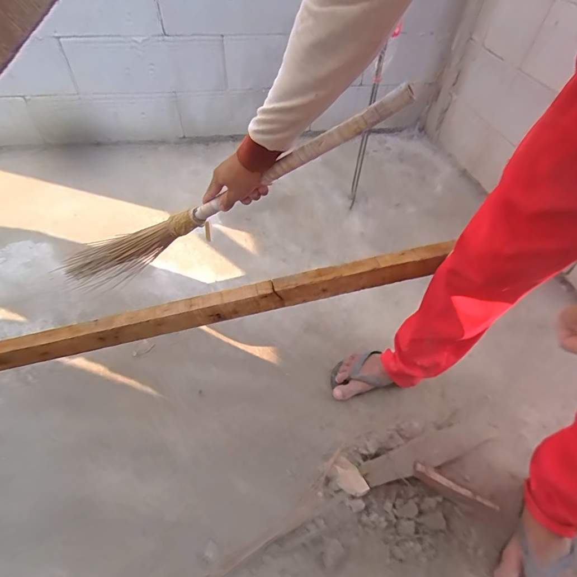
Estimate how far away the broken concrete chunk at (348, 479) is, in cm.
75.1
